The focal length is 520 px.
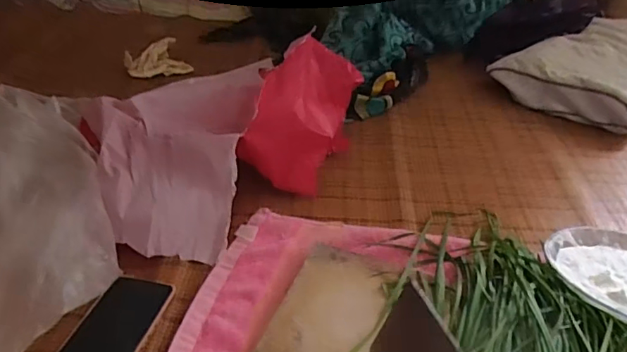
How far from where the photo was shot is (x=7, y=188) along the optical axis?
0.549 m

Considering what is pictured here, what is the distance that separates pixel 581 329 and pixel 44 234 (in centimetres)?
51.6

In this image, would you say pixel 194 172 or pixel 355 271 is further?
pixel 194 172

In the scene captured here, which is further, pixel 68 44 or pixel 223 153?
pixel 68 44

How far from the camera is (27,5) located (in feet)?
3.807

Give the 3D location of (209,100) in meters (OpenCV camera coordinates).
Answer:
(-0.153, -0.112, 0.767)

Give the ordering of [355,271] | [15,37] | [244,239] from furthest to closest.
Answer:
[15,37]
[244,239]
[355,271]

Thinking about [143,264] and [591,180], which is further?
[591,180]

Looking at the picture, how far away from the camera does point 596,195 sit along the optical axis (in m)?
0.725

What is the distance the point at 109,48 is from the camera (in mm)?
1088

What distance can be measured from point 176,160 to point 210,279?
163 mm

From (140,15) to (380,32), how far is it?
62.0cm

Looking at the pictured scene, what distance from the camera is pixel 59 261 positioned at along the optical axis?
1.615ft

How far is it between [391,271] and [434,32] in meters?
0.651

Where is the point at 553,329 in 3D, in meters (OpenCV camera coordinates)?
(0.215, 0.137, 0.466)

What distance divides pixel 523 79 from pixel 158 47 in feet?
2.236

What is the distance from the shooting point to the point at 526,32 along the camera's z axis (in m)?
1.139

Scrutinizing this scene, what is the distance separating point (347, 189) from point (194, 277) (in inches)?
9.77

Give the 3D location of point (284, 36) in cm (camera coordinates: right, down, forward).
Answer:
(-5.7, -28.1, 104.5)

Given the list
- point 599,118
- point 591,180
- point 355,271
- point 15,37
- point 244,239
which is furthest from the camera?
point 15,37

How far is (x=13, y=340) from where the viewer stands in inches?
17.00

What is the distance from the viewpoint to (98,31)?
1147 millimetres

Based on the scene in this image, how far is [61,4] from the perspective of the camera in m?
1.203
